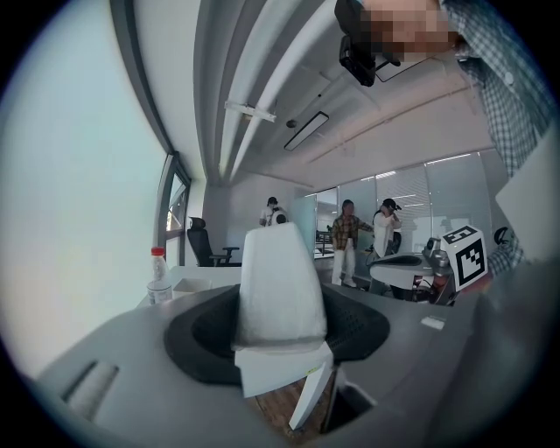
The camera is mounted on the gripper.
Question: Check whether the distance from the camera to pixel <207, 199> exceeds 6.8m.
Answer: No

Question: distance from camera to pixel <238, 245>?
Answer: 323.7cm

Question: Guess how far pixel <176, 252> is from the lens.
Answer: 179.3cm

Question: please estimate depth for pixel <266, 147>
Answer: 328.0cm

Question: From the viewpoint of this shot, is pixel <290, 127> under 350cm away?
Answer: Yes

